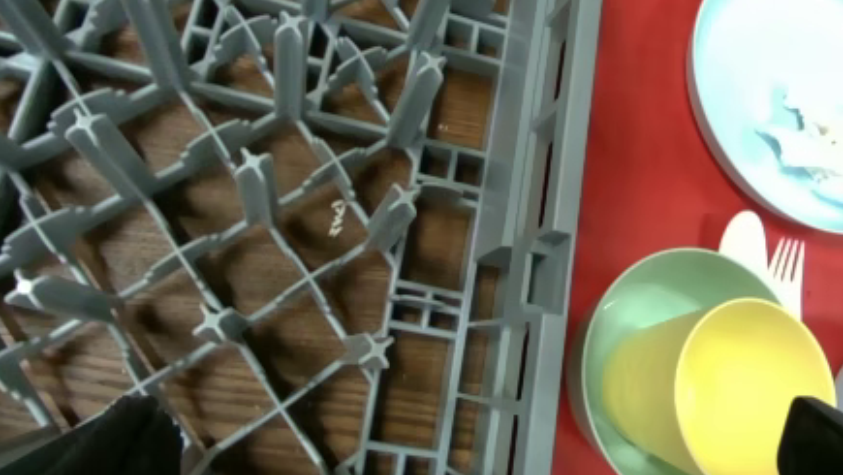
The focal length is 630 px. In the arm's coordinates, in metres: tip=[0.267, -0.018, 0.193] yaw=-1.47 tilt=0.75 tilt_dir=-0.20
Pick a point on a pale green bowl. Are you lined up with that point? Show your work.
Pale green bowl: at (683, 280)
Where the gripper would land if lowered straight down: (355, 389)
Error right in the picture ≈ 0.153 m
Error up in the picture ≈ 0.053 m
Picture right, in the arm's axes = (cos(yaw), sin(yaw)) = (cos(-1.47), sin(-1.47)) = (0.101, -0.995)
Picture up, in the arm's axes = (-sin(yaw), cos(yaw)) = (0.995, 0.101)
Move = error right × picture right + error up × picture up = 0.153 × (0.101, -0.995) + 0.053 × (0.995, 0.101) = (0.068, -0.147) m
New position = tip + move = (0.267, -0.018) + (0.068, -0.147) = (0.335, -0.165) m
Distance to move = √(0.068² + (-0.147)²) = 0.162 m
Lined up (within 0.02 m)? 0.162 ≥ 0.02, so no
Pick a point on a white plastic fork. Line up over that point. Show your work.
White plastic fork: at (785, 270)
Where the gripper would land if lowered straight down: (355, 389)
Error right in the picture ≈ 0.239 m
Error up in the picture ≈ 0.066 m
Picture right, in the arm's axes = (cos(yaw), sin(yaw)) = (cos(-1.47), sin(-1.47)) = (0.101, -0.995)
Picture up, in the arm's axes = (-sin(yaw), cos(yaw)) = (0.995, 0.101)
Move = error right × picture right + error up × picture up = 0.239 × (0.101, -0.995) + 0.066 × (0.995, 0.101) = (0.090, -0.231) m
New position = tip + move = (0.267, -0.018) + (0.090, -0.231) = (0.357, -0.249) m
Distance to move = √(0.090² + (-0.231)²) = 0.248 m
Lined up before the move (within 0.02 m)? 0.248 ≥ 0.02, so no
